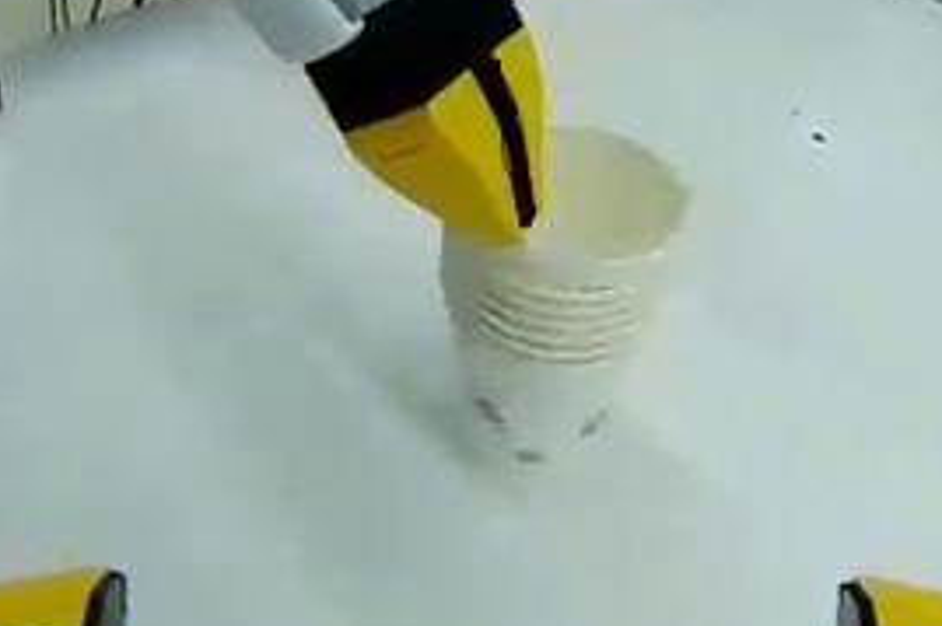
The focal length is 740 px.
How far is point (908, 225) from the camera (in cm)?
43.3
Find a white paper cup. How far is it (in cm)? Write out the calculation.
Pixel: (555, 313)
Edge pixels: (447, 238), (642, 332)
Size in the image = √((642 − 447)² + (332 − 238)²) = 216 px
Real size ≈ 6.6 cm
Distance from the camera = focal length × real size ÷ size in the image = 740 × 6.6 ÷ 216 = 22.6 cm
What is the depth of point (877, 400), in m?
0.317
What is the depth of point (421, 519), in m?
0.263
